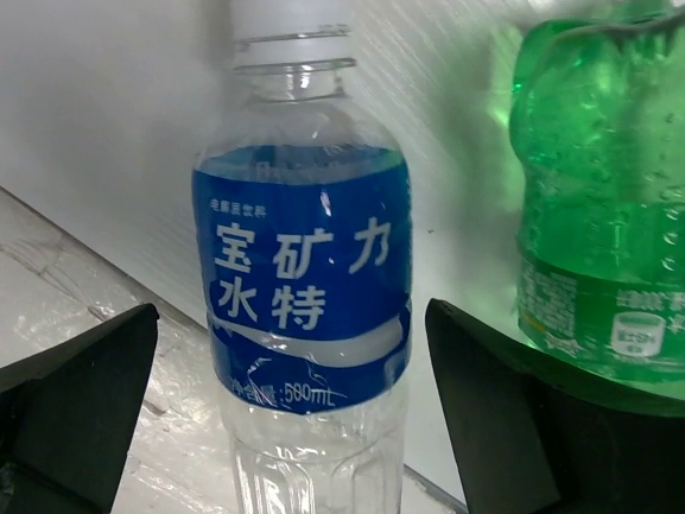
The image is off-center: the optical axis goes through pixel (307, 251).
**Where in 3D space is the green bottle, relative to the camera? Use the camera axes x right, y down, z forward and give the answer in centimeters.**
[6.9, -4.0, 11.0]

